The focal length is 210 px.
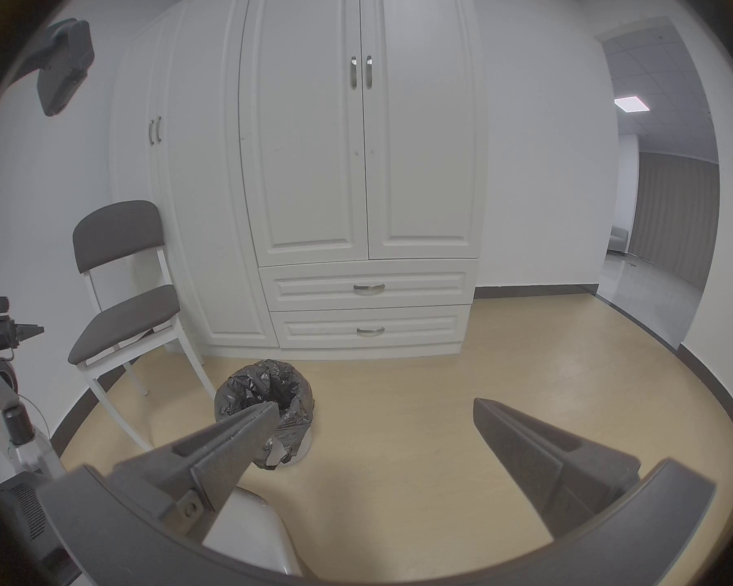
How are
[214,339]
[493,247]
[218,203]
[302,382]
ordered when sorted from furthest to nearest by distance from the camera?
[493,247], [214,339], [218,203], [302,382]

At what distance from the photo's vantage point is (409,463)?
0.485 meters

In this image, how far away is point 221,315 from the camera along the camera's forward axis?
2.642ft

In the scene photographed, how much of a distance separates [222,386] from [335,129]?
30.79 inches

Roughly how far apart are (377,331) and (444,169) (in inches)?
24.58

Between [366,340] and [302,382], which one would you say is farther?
[366,340]

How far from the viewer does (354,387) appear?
76.9 centimetres

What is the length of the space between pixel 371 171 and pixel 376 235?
0.199m

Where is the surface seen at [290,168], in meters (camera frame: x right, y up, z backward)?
(-0.236, 0.384, -0.581)

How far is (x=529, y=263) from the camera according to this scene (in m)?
1.259

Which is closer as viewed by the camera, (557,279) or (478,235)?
(478,235)

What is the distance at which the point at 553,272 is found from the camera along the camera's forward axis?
1288mm

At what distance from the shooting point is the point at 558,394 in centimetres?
59.7

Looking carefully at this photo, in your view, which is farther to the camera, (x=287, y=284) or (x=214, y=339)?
(x=214, y=339)

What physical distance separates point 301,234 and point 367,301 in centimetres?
32.6

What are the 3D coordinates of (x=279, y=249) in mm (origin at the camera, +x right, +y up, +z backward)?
(-296, 149, -691)

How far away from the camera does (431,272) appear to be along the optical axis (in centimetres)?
72.2

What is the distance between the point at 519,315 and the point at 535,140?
3.681 feet

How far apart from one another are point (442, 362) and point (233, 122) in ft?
3.923

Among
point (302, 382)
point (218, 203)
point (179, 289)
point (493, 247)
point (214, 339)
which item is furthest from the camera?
point (493, 247)

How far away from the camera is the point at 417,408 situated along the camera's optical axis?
0.659 metres

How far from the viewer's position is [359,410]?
0.669 m

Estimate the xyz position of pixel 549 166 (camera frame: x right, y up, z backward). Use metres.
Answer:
(1.186, 0.836, -0.974)
